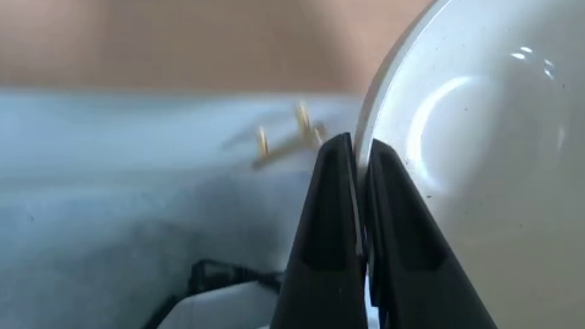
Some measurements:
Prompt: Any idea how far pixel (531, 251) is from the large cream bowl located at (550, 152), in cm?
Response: Just about 4.2 cm.

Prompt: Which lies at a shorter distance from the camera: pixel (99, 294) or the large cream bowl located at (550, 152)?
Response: The large cream bowl located at (550, 152), by the look of it.

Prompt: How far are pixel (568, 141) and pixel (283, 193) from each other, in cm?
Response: ~91.5 cm

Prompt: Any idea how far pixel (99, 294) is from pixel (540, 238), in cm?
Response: roughly 87.6 cm

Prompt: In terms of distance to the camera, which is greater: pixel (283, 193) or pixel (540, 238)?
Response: Pixel (283, 193) sits farther back.

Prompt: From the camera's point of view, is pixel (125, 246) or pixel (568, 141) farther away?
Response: I'd go with pixel (125, 246).

